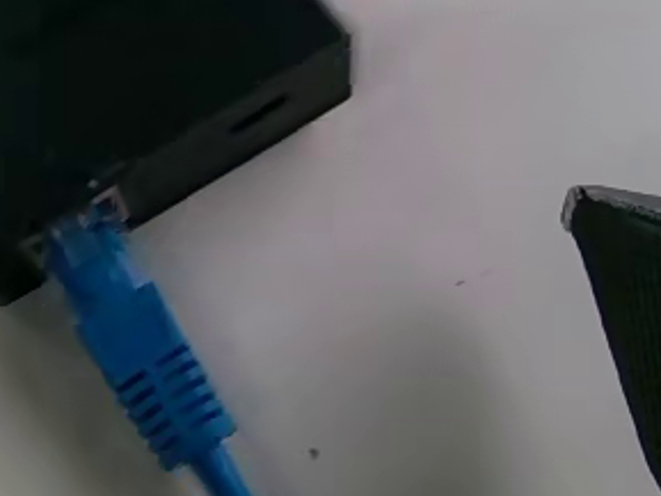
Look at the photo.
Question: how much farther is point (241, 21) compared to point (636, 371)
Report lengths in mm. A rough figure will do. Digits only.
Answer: 20

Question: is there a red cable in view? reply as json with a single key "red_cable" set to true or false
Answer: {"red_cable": false}

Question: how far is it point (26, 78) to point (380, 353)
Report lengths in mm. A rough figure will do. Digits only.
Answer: 58

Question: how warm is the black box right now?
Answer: i can't tell how warm it is from a photo.

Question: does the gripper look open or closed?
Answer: it looks open, since the one finger i can see at the right edge isn't up against anything, though the other finger is out of view.

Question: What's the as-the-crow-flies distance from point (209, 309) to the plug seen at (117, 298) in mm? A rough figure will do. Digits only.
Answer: 18

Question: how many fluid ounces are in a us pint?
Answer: there are 16 us fluid ounces in a us pint.

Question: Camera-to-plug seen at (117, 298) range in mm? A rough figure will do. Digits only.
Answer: 107

